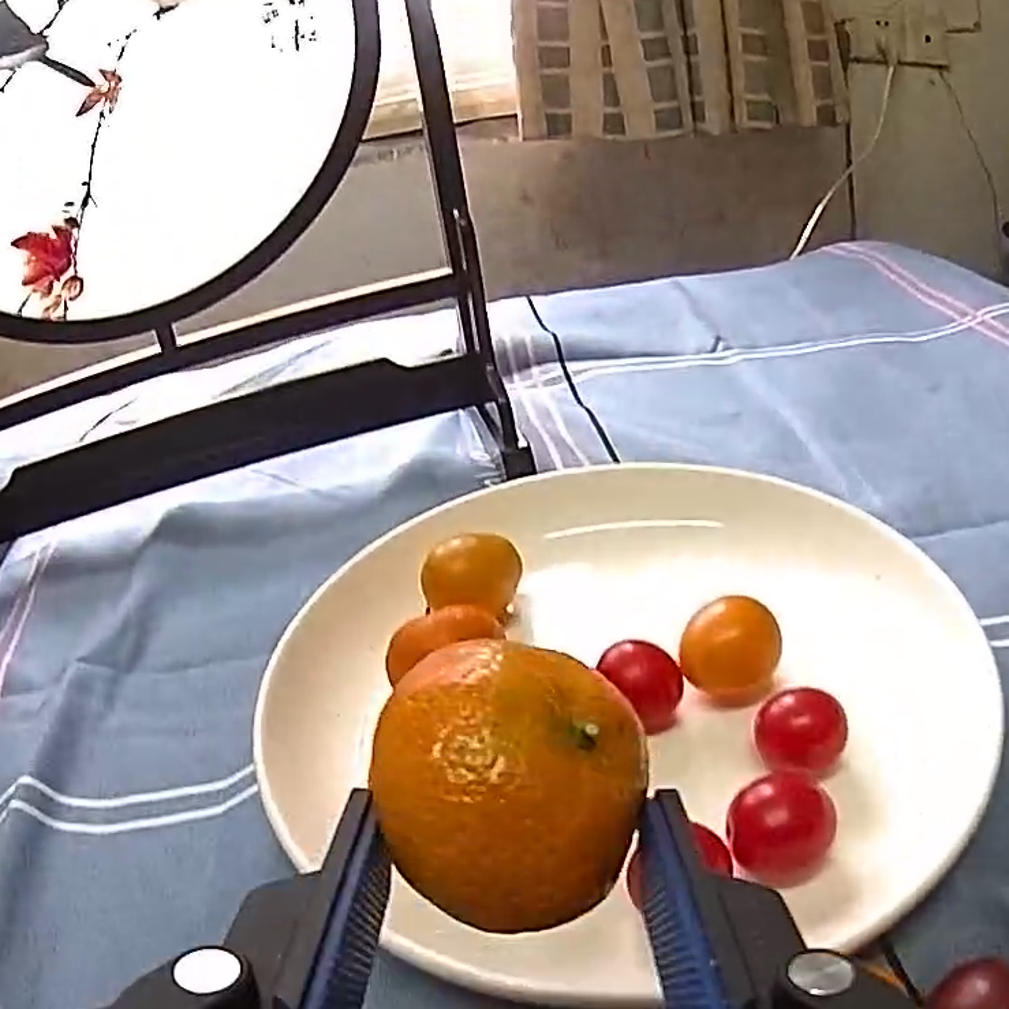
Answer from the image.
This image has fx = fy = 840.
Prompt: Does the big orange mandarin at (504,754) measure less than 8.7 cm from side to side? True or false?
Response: true

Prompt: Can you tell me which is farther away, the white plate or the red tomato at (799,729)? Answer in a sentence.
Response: Between the white plate and the red tomato at (799,729), the object deeper in the scene is the white plate.

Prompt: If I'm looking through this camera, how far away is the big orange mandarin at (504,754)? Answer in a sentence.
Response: From the lens, the big orange mandarin at (504,754) is about 10.5 cm away.

